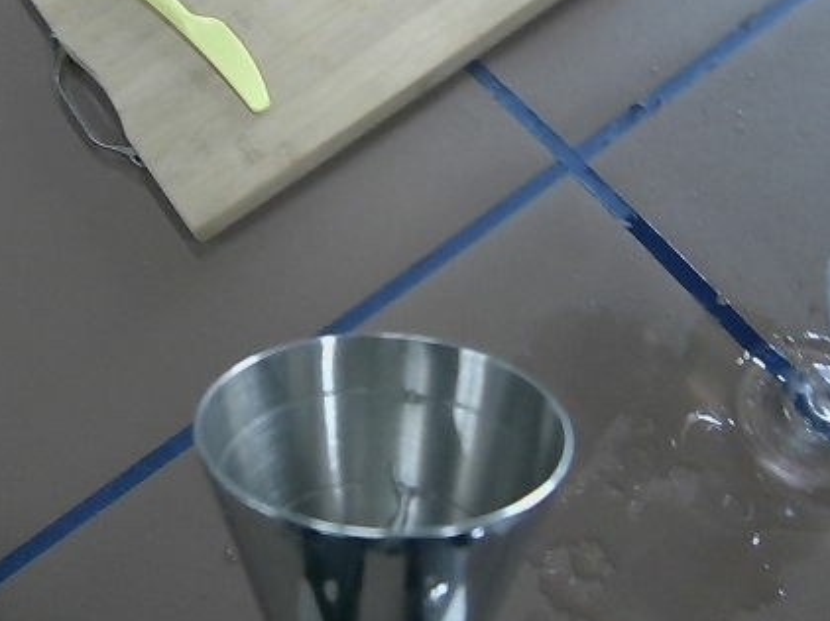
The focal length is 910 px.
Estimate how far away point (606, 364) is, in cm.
44.1
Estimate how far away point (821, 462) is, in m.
0.41
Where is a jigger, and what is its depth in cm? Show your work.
Pixel: (355, 564)
Edge pixels: (225, 517), (535, 517)
Span in the image = 535 - 225 = 310 px
Actual span ≈ 6.2 cm
Depth = focal length * actual span / span in the image = 910 * 6.2 / 310 = 18.2 cm
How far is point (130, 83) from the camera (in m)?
0.53
